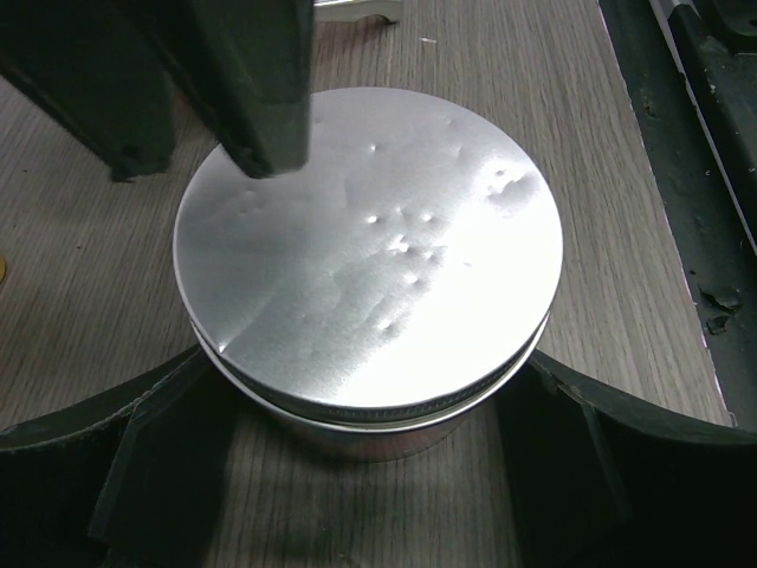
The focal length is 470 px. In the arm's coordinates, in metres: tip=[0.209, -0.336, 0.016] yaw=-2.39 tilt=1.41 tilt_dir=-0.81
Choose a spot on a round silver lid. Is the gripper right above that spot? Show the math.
Round silver lid: at (369, 283)
Spot straight below the gripper: (369, 343)
Gap right in the picture ≈ 0.002 m
Gap up in the picture ≈ -0.014 m (as if seen from straight overhead; perspective puts the point's pixel above the landing spot)
Picture right, in the arm's axes = (cos(yaw), sin(yaw)) = (cos(-2.39), sin(-2.39)) = (-0.731, -0.683)
Picture up, in the arm's axes = (-sin(yaw), cos(yaw)) = (0.683, -0.731)
Move = gap right × picture right + gap up × picture up = 0.002 × (-0.731, -0.683) + (-0.014) × (0.683, -0.731) = (-0.011, 0.009) m
Goal = tip + move = (0.209, -0.336) + (-0.011, 0.009) = (0.198, -0.327) m
Distance to move = √((-0.011)² + 0.009²) = 0.014 m
Lined up (within 0.02 m)? 0.014 < 0.02, so yes
